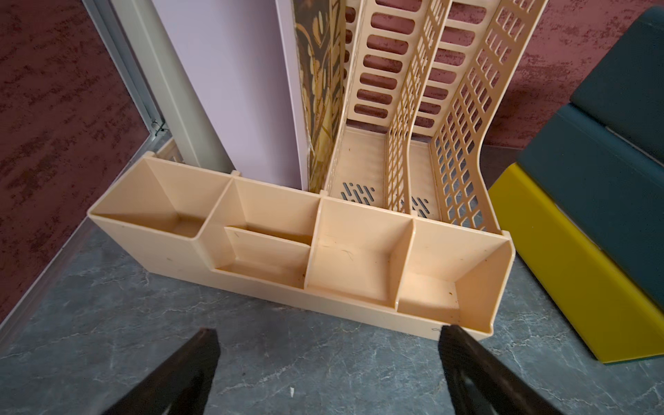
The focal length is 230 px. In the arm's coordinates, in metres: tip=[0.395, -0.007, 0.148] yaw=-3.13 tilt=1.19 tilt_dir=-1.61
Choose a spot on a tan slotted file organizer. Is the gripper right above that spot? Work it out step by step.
Tan slotted file organizer: pixel (323, 251)
Spot straight below the gripper: (310, 383)
Gap right in the picture: about 0.007 m
Gap up in the picture: about 0.099 m
Picture right, in the arm's axes = (cos(yaw), sin(yaw)) = (cos(-3.13), sin(-3.13)) = (-1.000, -0.012)
Picture up, in the arm's axes = (-sin(yaw), cos(yaw)) = (0.012, -1.000)
Move = gap right * picture right + gap up * picture up = 0.007 * (-1.000, -0.012) + 0.099 * (0.012, -1.000) = (-0.006, -0.099) m
Goal = tip + move = (0.395, -0.007) + (-0.006, -0.099) = (0.389, -0.106) m
Length of the move = sqrt((-0.006)^2 + (-0.099)^2) = 0.099 m
Lined up (within 0.02 m)? 0.099 >= 0.02, so no
